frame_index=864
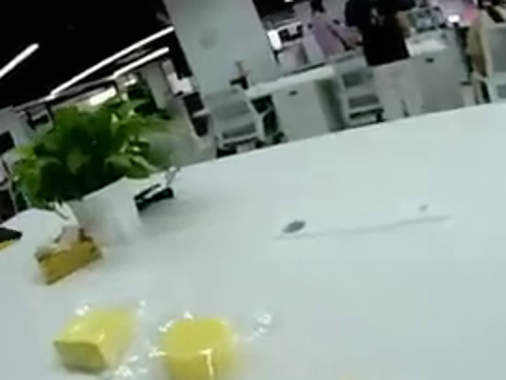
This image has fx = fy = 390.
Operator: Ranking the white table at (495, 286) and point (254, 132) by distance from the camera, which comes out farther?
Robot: point (254, 132)
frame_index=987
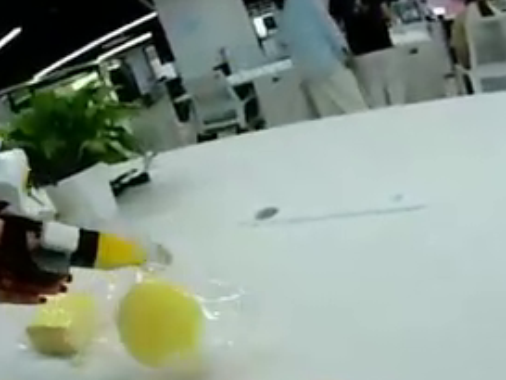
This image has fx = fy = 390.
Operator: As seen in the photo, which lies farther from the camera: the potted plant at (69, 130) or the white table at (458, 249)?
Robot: the potted plant
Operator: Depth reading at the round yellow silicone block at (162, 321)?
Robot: 32.1 centimeters
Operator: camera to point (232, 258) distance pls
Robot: 53.0 centimeters
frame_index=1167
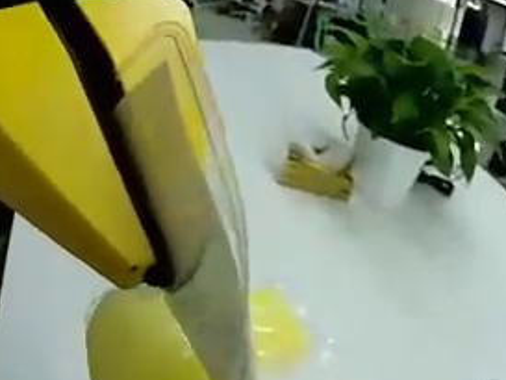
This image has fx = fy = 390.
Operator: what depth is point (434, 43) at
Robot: 55.9 centimeters
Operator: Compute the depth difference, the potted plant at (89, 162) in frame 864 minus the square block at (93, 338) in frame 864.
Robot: 33.1 centimeters
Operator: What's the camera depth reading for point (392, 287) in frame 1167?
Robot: 54.0 centimeters
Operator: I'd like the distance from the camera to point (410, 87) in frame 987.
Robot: 280.4 centimeters
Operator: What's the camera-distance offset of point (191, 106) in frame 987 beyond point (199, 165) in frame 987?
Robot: 274.2 centimeters
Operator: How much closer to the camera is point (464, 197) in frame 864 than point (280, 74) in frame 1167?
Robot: 83.4 centimeters
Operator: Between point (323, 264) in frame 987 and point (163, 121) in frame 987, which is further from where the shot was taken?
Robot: point (163, 121) in frame 987
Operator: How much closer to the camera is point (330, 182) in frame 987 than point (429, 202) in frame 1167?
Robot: 10.9 centimeters
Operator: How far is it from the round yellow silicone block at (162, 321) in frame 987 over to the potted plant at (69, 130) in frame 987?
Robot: 57.9 centimeters
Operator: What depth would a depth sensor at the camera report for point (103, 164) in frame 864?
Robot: 78.4 centimeters
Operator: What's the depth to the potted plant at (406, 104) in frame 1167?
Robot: 57.1 centimeters
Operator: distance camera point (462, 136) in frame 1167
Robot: 63.3 centimeters
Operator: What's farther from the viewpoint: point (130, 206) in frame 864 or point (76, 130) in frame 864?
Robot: point (130, 206) in frame 864
